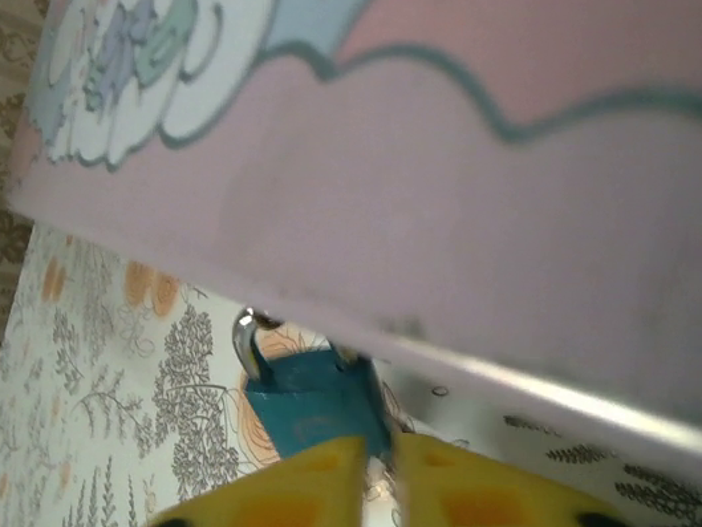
1. What's nearer the camera in this picture, the spot at pixel (92, 444) or the spot at pixel (155, 332)?
the spot at pixel (155, 332)
2. Say the depth of the spot at pixel (43, 510).
31.8 cm
3. Which one is more distant from the lens: the spot at pixel (177, 305) or the spot at pixel (329, 481)?
the spot at pixel (177, 305)
4. The spot at pixel (317, 509) is how far from the camera?
6.9 cm
5. What's the distance to the spot at pixel (604, 497) from the camera position?
8.2 cm
